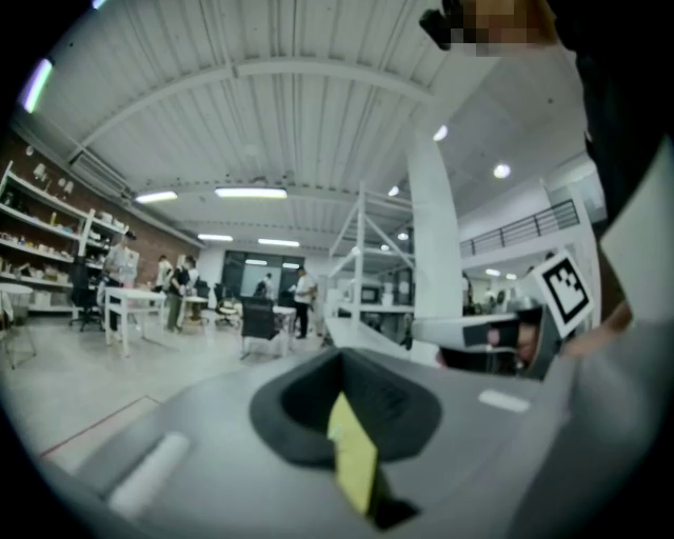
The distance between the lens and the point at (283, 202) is 3081mm.
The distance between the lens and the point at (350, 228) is 1813mm.
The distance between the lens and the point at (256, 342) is 2715mm.
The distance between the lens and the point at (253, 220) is 3924mm.
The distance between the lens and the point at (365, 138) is 1552mm.
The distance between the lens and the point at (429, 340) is 141mm.
